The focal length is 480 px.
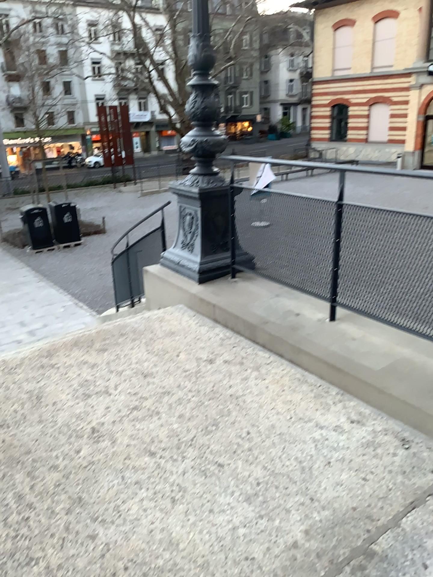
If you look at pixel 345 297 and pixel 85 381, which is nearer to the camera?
pixel 85 381

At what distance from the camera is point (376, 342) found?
2855 millimetres

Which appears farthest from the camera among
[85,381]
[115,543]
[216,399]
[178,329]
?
[178,329]

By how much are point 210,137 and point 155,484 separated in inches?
108

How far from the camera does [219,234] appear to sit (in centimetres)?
411

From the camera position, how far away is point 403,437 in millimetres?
2271

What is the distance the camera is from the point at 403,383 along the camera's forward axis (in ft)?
8.13

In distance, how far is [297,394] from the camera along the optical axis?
265 cm

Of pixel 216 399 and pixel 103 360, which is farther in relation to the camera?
pixel 103 360

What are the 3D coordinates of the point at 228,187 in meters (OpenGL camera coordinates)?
(0.10, 0.79, -3.99)

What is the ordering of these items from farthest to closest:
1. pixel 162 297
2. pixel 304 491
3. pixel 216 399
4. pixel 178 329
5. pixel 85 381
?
pixel 162 297 → pixel 178 329 → pixel 85 381 → pixel 216 399 → pixel 304 491

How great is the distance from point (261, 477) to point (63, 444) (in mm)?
978

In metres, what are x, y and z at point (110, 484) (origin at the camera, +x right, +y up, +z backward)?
(-0.45, -0.87, -2.06)

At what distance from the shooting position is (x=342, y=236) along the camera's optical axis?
2994mm

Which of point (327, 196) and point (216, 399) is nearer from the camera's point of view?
point (216, 399)

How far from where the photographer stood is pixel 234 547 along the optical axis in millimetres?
1743

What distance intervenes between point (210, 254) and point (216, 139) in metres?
0.95

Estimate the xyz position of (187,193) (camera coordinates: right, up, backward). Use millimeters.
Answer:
(-241, 750, -4062)

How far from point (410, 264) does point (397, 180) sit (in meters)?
0.47

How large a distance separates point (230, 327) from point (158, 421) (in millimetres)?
1152

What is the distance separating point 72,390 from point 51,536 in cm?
105

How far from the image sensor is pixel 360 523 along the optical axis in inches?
71.8

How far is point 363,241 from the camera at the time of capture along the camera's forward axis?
288 centimetres
